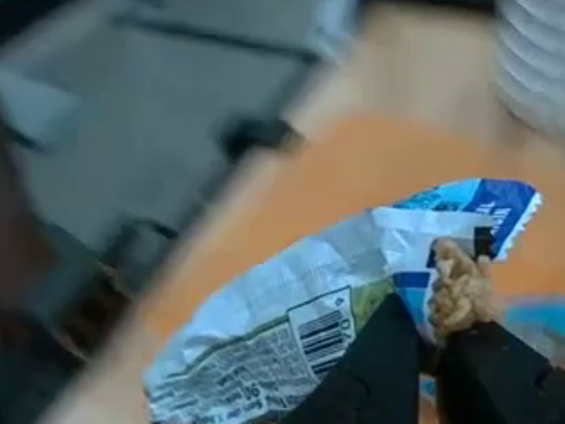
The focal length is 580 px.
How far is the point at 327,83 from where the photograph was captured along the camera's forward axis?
1.688 feet

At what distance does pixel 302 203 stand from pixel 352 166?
0.171ft

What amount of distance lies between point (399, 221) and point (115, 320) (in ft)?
0.911

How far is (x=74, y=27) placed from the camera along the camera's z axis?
259.3 cm

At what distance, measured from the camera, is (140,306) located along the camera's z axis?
37.1cm

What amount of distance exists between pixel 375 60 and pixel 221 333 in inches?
17.33

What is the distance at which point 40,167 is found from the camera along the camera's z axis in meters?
1.897

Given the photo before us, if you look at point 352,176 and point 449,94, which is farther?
point 449,94

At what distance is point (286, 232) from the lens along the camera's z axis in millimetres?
391

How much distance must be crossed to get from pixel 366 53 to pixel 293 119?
4.65 inches

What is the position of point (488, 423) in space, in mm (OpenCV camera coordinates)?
(24, 25, 65)

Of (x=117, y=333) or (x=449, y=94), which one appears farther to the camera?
(x=449, y=94)

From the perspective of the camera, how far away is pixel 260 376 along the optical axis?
136 millimetres

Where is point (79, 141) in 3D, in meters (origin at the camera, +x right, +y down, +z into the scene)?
(-0.638, -0.226, 1.968)

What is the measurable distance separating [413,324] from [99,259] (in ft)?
0.917

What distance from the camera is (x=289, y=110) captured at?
49.2 centimetres

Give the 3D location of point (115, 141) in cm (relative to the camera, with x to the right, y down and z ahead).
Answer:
(-51.9, -22.4, 193.8)

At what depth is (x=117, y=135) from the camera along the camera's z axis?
6.408 feet

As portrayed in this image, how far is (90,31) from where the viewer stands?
253.0 centimetres

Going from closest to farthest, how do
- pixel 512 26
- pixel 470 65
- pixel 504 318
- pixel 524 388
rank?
pixel 524 388, pixel 504 318, pixel 512 26, pixel 470 65

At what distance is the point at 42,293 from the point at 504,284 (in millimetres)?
258

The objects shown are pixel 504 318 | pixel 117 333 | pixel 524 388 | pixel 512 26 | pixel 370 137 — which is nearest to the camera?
pixel 524 388
